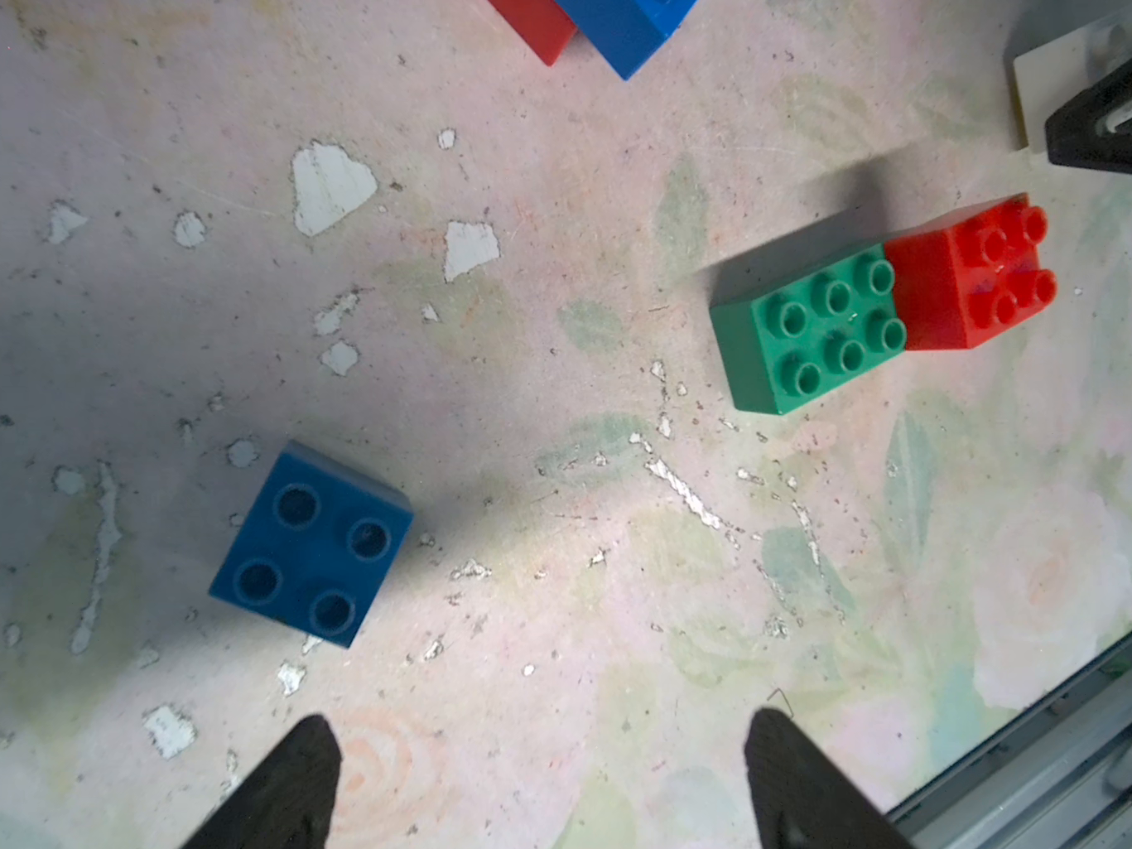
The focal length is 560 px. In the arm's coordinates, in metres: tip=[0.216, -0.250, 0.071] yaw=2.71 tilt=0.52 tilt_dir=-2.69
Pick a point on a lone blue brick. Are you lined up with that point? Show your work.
Lone blue brick: at (311, 547)
Spot straight below the gripper: (468, 588)
Gap right in the image ≈ -0.038 m
Gap up in the image ≈ 0.020 m
Image right, in the arm's axes = (cos(yaw), sin(yaw)) = (cos(2.71), sin(2.71)) = (-0.908, 0.418)
Image up, in the arm's axes = (-sin(yaw), cos(yaw)) = (-0.418, -0.908)
Move = gap right · image right + gap up · image up = -0.038 · (-0.908, 0.418) + 0.020 · (-0.418, -0.908) = (0.026, -0.034) m
Target = tip + move = (0.216, -0.250) + (0.026, -0.034) = (0.242, -0.284) m
Length of the move = √(0.026² + (-0.034)²) = 0.043 m
Lined up (within 0.02 m)? 0.043 ≥ 0.02, so no
